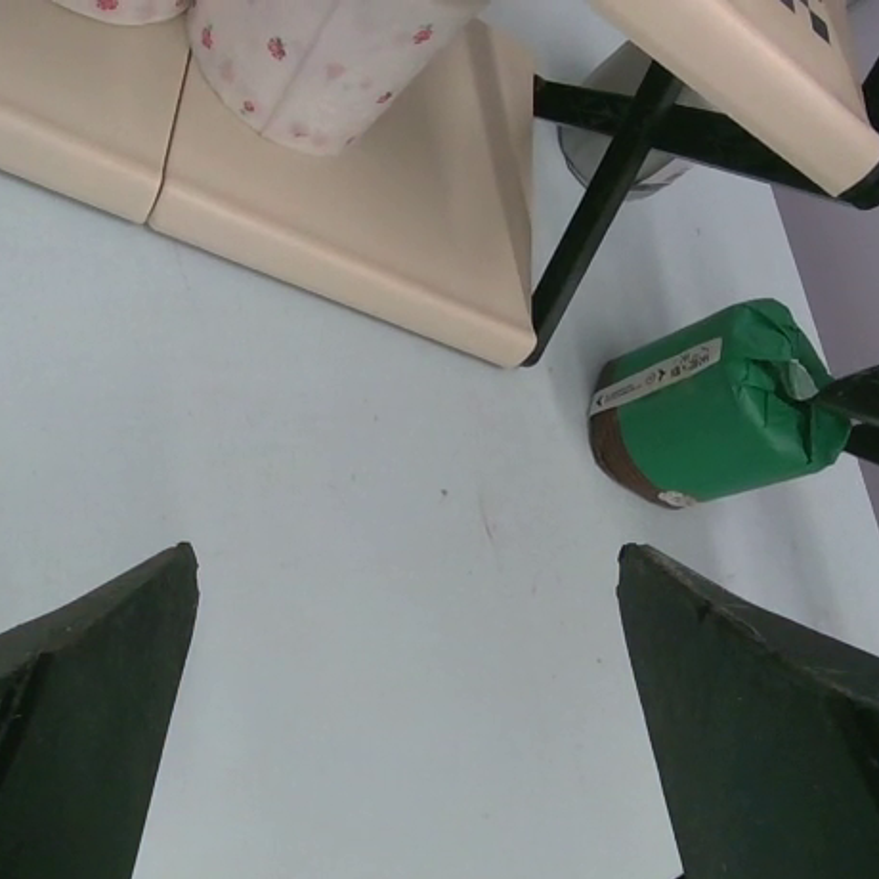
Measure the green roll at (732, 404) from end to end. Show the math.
True span ≈ 14.9 cm
Edges: (596, 459), (823, 369)
Span in the image = √((823 − 596)² + (459 − 369)²) = 244 px
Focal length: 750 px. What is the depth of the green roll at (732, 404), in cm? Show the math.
Depth = focal length × true span ÷ span in the image = 750 × 14.9 ÷ 244 = 45.8 cm
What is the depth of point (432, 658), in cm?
38.8
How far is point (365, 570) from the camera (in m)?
0.38
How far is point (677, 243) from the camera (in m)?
0.64
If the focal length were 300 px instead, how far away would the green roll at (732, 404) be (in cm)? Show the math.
Depth = focal length × true span ÷ span in the image = 300 × 14.9 ÷ 244 = 18.3 cm
